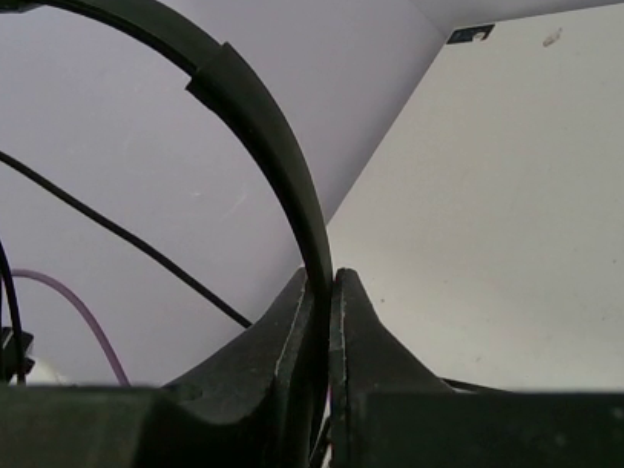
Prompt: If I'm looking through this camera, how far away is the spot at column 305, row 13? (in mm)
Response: ~970 millimeters.

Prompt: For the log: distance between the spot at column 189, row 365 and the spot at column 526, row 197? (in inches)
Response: ~24 inches.

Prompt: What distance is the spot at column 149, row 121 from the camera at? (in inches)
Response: ~36 inches.

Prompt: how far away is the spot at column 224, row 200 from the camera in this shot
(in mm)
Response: ~979 millimeters.

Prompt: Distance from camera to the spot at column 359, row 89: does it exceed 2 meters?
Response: Nope.

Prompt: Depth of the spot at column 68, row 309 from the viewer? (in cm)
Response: ~91 centimeters.

